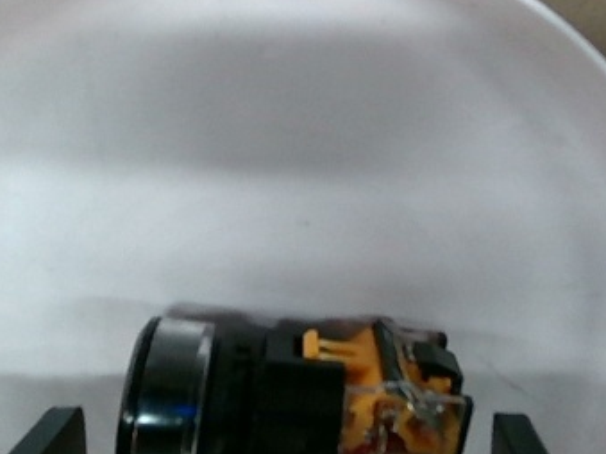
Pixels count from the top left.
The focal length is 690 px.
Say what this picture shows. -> A black and orange switch-like part lies on a pale plate, with two dark gripper fingertips at the bottom edge.
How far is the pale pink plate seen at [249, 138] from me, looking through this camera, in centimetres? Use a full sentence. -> The depth of the pale pink plate seen at [249, 138] is 14.4 centimetres.
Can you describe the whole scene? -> A pale, slightly pinkish plate fills most of the view, with a small patch of brown surface in the top right corner. Near the bottom lies a black cylindrical part with an orange and clear plastic section on its right end. Dark gripper fingertips show at the bottom, one on each side of the part.
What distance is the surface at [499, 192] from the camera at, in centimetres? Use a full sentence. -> In camera coordinates, the surface at [499, 192] has a depth of 14.5 centimetres.
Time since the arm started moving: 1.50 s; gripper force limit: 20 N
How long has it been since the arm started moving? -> 1.50 s
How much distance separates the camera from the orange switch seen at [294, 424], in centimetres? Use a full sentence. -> The orange switch seen at [294, 424] is at a depth of 13.7 centimetres.
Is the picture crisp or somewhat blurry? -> Somewhat blurry
